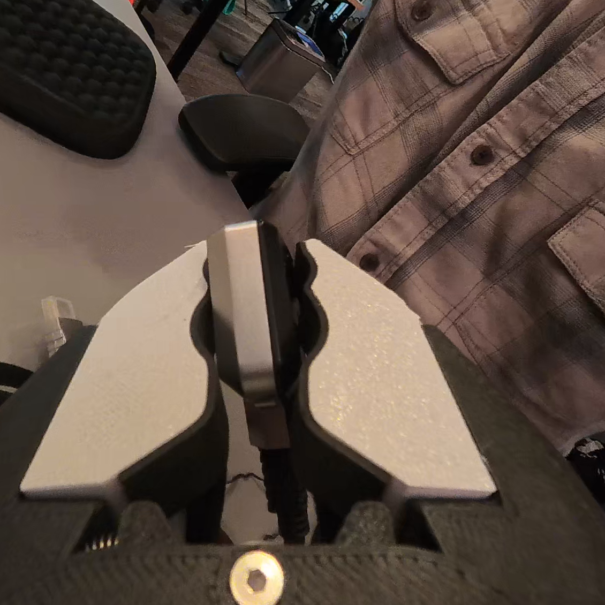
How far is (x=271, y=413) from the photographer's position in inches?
3.94

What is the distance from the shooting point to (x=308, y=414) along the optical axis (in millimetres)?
74

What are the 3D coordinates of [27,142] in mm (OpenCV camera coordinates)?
(-167, -97, 239)

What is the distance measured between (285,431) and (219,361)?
0.076 ft

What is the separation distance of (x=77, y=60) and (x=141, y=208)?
0.117 meters

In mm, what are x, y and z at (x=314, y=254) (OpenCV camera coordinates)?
(2, -14, 117)

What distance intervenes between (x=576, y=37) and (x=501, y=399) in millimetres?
253

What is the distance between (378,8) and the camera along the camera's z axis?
29.6cm

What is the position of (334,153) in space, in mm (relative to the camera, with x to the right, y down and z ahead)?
(21, -111, 316)

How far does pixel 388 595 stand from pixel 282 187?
1.119 feet

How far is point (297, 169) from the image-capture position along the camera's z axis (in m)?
0.352

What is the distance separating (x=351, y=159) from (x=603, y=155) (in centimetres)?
14.3

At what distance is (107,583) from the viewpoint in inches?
1.90

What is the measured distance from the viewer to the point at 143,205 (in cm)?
28.4

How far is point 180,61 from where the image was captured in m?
0.676

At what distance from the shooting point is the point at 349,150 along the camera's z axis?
0.310 metres

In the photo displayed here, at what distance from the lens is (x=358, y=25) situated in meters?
4.132
